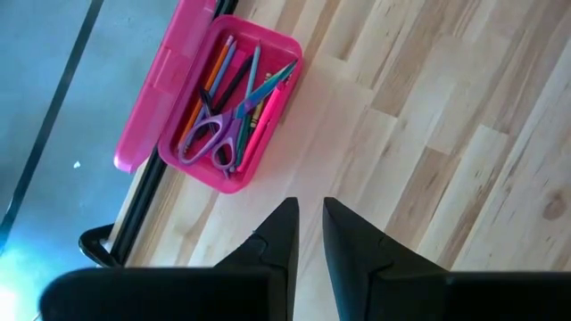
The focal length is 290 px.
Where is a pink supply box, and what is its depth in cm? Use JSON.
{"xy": [197, 35], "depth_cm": 29.1}
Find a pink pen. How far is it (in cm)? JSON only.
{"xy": [270, 106], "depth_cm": 39.3}
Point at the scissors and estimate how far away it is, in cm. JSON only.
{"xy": [227, 120], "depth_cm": 39.6}
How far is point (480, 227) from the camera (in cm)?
34.1
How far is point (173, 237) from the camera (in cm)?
43.2
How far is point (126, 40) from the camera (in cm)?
145.6
